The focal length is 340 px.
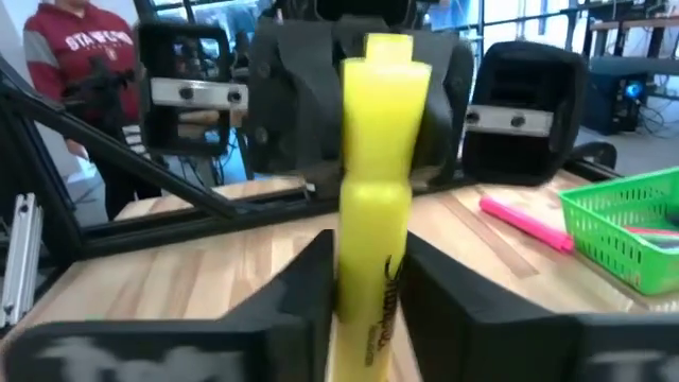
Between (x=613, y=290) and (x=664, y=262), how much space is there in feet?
0.153

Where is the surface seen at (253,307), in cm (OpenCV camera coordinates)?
(-1.5, 2.1, 6.1)

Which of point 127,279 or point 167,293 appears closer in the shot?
point 167,293

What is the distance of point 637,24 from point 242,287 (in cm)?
373.6

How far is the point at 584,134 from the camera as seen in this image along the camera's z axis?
2.861 metres

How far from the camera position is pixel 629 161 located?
2317 mm

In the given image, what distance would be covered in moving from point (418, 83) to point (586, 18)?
4.417m

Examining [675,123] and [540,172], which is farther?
[675,123]

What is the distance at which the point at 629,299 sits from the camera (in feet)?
0.944

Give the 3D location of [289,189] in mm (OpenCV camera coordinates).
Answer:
(-78, 2, 556)

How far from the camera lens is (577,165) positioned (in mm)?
499

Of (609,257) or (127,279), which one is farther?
(127,279)

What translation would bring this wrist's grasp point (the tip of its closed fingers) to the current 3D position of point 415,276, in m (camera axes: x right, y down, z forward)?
(0.008, 0.003, -0.025)

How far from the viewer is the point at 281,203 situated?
0.504m

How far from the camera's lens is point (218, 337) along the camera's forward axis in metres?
0.033

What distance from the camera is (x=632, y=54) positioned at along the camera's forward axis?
120.40 inches

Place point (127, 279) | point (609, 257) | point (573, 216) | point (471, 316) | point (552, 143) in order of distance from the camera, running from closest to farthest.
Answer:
1. point (471, 316)
2. point (552, 143)
3. point (609, 257)
4. point (573, 216)
5. point (127, 279)

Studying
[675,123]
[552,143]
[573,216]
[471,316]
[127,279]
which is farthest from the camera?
[675,123]

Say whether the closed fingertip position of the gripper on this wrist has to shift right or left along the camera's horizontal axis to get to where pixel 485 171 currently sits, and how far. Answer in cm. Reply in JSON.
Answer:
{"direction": "right", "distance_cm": 5.8}

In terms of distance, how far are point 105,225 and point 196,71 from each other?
480 millimetres

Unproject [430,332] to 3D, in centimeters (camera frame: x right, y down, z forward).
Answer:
(2.1, 3.3, 7.7)

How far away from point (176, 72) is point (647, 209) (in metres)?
0.467

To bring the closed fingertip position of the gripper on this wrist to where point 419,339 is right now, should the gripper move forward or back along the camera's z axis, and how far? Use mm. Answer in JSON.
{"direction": "back", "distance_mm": 25}

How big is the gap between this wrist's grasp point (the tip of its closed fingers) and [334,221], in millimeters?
375

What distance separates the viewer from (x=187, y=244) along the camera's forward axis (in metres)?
0.474

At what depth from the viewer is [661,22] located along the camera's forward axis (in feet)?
8.436

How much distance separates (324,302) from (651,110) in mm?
3808
